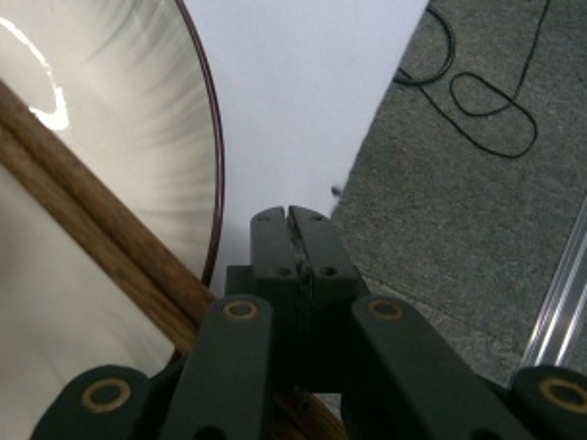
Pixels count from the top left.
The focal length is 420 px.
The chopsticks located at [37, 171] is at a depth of 10 cm.
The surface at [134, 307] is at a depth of 11 cm.
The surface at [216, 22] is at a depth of 13 cm.
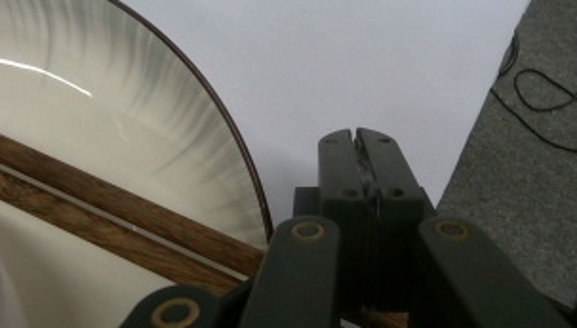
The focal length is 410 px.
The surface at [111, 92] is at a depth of 13 cm.
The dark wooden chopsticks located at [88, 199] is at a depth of 10 cm.
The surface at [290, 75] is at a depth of 14 cm.
